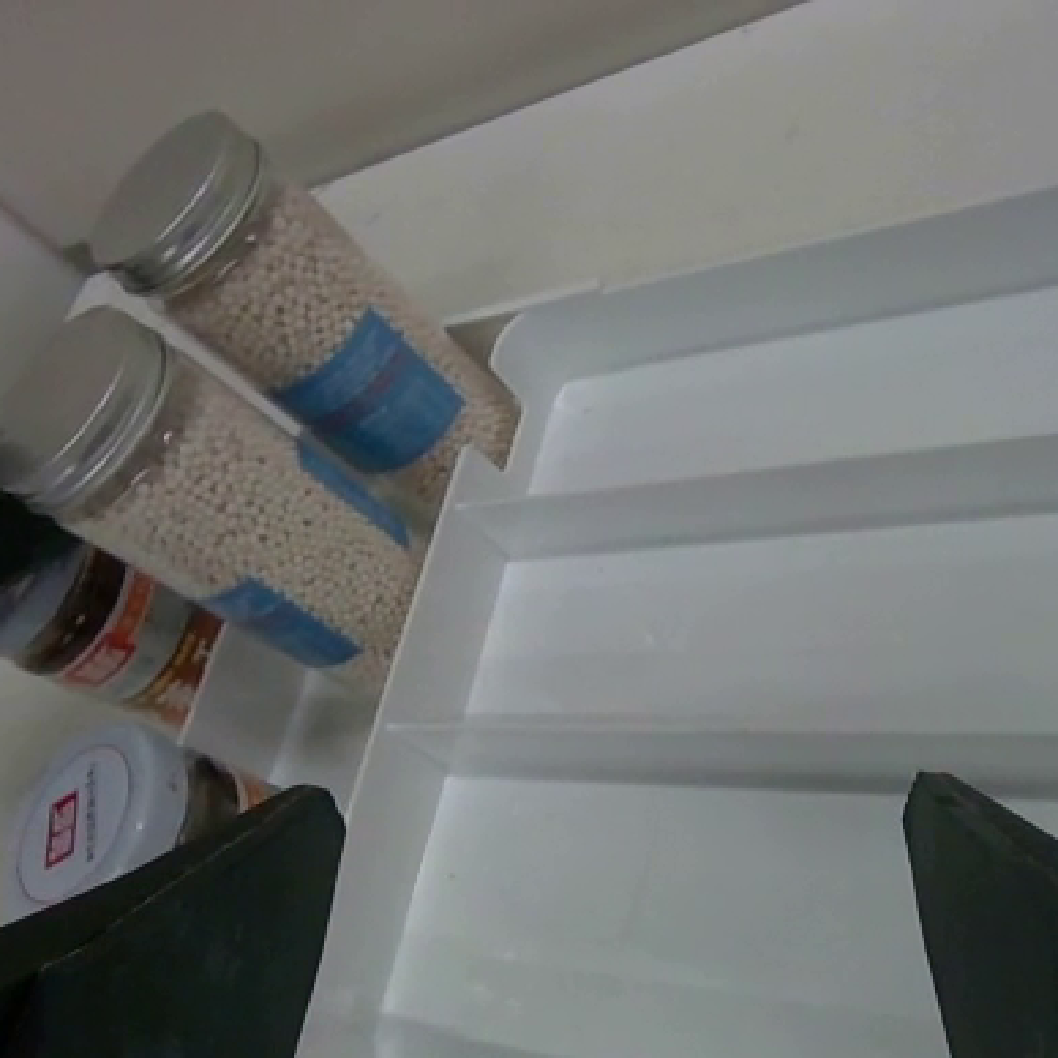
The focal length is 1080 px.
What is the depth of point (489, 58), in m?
0.552
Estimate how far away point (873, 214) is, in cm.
37.6
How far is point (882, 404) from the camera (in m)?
0.333
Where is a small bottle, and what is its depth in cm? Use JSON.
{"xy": [205, 233], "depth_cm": 29.5}
